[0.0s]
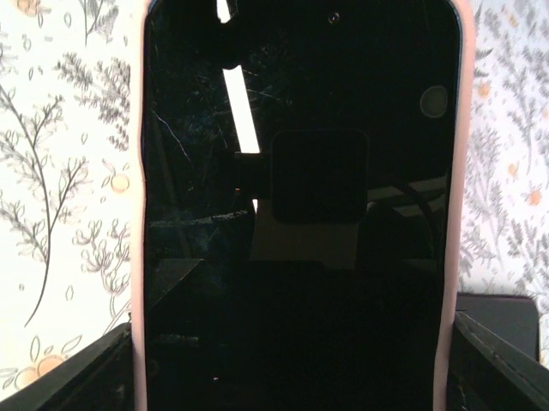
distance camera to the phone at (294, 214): 9 cm
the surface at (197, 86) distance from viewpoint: 8 cm
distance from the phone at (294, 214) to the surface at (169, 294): 4 cm
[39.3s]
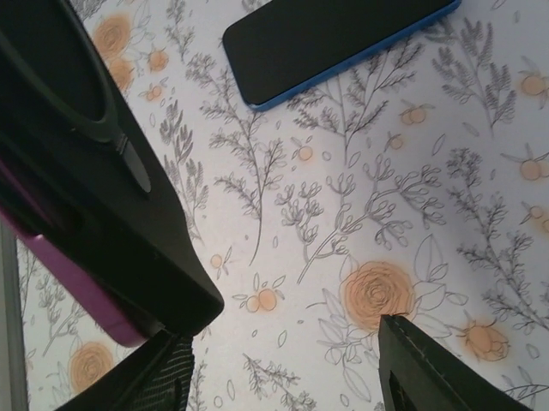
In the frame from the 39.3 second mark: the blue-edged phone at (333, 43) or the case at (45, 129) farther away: the blue-edged phone
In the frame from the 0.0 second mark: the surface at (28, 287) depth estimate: 17 cm
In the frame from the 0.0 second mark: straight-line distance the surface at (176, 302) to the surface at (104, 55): 16 cm
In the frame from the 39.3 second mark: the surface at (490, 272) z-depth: 19 cm
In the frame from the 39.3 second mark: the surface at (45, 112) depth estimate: 7 cm
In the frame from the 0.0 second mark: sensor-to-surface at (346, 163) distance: 9 cm
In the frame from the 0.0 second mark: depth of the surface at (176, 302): 9 cm
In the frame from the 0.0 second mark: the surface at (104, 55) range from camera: 19 cm
